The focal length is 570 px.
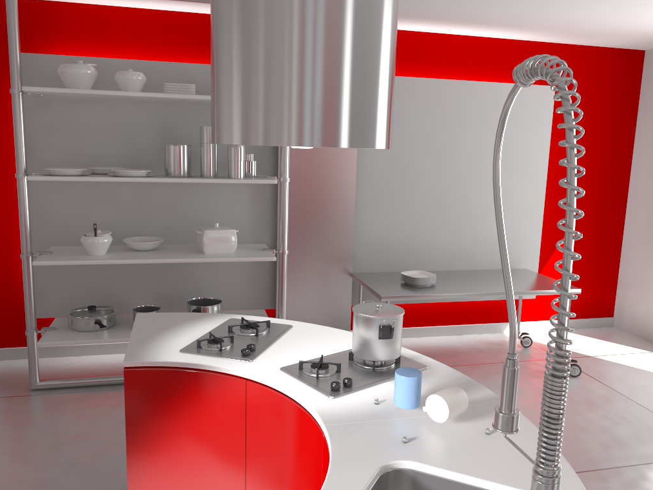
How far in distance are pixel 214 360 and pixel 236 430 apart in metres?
0.26

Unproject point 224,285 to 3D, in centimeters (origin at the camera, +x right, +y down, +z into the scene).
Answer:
(-77, 30, 432)

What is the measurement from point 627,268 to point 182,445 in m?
4.77

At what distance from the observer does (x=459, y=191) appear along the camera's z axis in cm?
465

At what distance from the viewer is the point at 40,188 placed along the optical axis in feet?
12.8

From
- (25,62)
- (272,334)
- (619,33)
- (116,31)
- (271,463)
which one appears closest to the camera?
(271,463)

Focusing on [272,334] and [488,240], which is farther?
[488,240]

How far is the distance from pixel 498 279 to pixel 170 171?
2.56m

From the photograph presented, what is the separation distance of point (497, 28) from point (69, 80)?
313 cm

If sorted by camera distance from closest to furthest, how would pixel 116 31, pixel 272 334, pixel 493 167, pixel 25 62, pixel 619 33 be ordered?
pixel 493 167, pixel 272 334, pixel 25 62, pixel 116 31, pixel 619 33

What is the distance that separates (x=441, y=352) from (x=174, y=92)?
290cm

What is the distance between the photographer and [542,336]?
5.24 meters

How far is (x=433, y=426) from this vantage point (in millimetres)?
1622

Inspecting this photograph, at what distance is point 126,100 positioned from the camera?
12.6 feet

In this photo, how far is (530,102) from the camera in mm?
4667

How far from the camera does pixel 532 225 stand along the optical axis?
4.87 metres

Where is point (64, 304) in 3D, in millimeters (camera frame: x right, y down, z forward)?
(-1866, 424, 4068)

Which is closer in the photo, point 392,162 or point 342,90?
point 342,90

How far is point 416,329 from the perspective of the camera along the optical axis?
16.7 ft

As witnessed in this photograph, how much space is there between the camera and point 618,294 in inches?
218

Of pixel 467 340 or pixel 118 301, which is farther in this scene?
pixel 467 340

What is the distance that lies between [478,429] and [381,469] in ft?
1.18

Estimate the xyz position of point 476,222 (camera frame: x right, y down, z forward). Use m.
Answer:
(1.25, -0.19, 4.74)
